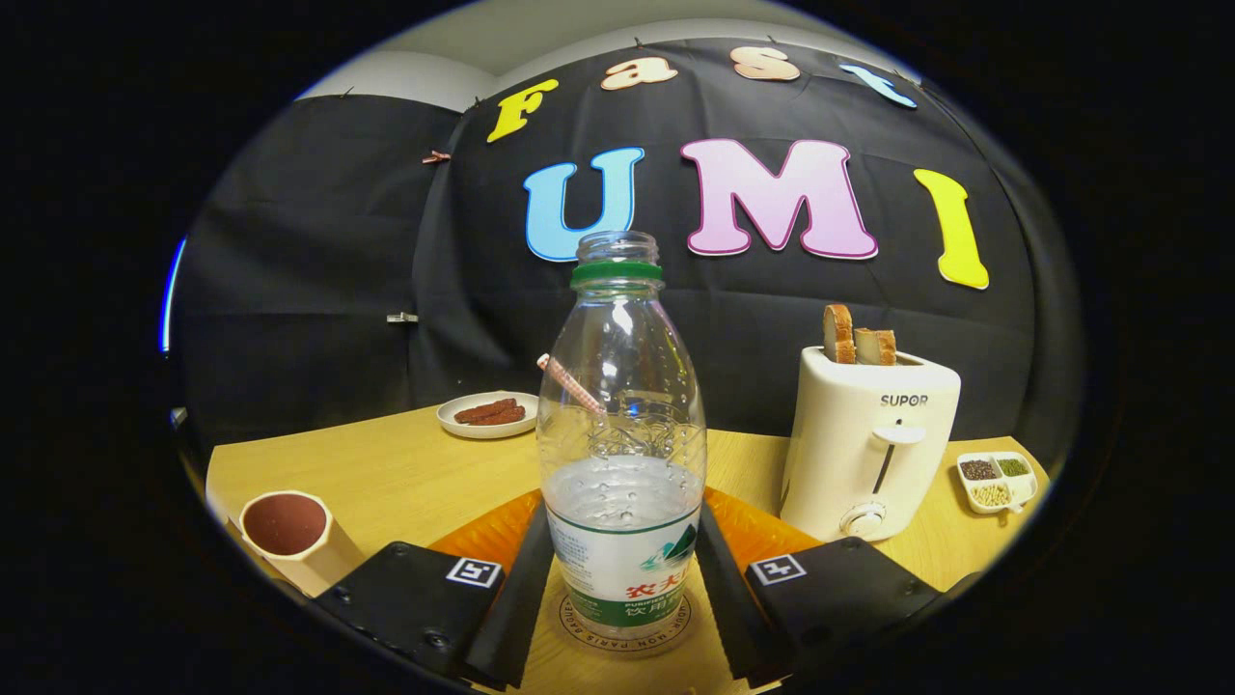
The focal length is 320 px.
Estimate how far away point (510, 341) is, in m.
0.762
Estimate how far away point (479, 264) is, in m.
0.797
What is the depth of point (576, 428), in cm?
9.5
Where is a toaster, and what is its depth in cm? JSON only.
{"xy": [876, 408], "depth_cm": 14.4}
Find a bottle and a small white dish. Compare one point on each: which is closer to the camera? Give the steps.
Bottle: pixel (619, 418), depth ≈ 9.3 cm
Small white dish: pixel (469, 430), depth ≈ 42.0 cm
Comparison: 9.3 < 42.0
Answer: bottle
